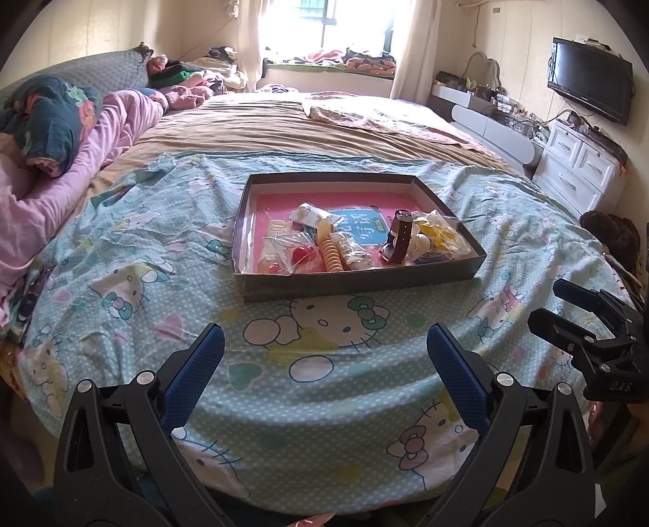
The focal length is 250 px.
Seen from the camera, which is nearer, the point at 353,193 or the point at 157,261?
the point at 157,261

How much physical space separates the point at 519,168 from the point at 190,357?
6.173ft

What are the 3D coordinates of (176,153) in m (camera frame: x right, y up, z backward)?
(-0.409, 0.292, -0.562)

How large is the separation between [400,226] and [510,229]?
31.6 centimetres

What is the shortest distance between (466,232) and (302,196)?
264mm

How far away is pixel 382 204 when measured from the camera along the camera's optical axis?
40.9 centimetres

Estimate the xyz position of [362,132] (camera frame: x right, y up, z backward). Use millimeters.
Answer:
(120, 399, -710)

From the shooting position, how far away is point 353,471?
14.5 centimetres

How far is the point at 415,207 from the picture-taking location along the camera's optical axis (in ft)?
1.355

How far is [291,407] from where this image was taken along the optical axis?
0.170 meters

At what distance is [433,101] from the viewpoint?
224.9 cm

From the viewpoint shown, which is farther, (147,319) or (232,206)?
(232,206)

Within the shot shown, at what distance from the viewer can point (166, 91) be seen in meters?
1.213

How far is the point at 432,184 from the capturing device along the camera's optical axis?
1.598 ft

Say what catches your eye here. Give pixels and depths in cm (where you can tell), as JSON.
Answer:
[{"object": "cream spiral band", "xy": [334, 256]}, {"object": "tan cover", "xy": [264, 130], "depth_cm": 70.4}, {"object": "light-blue cartoon-cat sheet", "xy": [325, 365], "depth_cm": 20.0}, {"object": "dark-strapped watch", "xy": [400, 237], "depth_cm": 25.7}, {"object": "wide bed", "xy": [284, 134], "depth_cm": 67.2}, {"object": "shallow grey tray", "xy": [357, 280], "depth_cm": 24.8}]

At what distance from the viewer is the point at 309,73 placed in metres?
2.239

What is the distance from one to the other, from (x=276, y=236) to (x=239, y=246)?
0.045 m

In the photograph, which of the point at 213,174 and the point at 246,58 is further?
the point at 246,58
